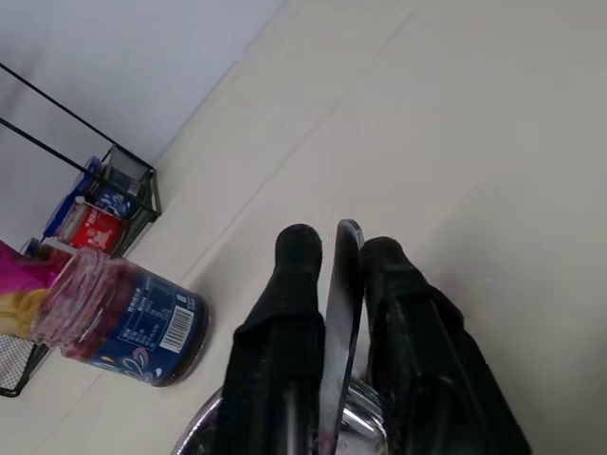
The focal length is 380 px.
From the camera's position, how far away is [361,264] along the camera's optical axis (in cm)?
8.9

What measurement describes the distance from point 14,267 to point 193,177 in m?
0.24

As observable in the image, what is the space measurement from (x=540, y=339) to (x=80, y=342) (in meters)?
0.20

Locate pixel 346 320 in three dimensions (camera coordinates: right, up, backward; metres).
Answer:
(0.011, -0.021, -0.088)

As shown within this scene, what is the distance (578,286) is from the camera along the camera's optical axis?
0.352 ft

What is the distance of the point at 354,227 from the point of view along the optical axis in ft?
0.32

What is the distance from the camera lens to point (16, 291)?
1.443ft

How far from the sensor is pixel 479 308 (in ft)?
0.40

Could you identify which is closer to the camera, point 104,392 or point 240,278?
point 240,278

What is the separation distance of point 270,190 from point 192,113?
41.6cm

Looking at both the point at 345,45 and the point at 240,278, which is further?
the point at 345,45

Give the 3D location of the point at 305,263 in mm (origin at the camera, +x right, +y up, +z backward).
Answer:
(1, -8, -83)

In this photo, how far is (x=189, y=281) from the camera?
11.56 inches

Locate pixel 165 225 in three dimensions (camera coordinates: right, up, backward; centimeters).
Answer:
(-15.2, 0.5, -42.1)

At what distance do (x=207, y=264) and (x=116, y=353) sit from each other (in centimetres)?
9.9

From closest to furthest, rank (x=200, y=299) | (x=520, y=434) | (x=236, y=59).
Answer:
(x=520, y=434) → (x=200, y=299) → (x=236, y=59)

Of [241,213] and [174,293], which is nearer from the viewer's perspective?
[174,293]

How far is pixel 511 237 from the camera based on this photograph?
0.424 feet

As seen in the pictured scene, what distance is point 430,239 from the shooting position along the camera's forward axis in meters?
0.15

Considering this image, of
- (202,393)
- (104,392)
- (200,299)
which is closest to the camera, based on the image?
(202,393)

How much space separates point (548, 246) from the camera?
0.12 m

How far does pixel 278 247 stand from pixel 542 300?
0.08 meters

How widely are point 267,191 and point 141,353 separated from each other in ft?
0.46
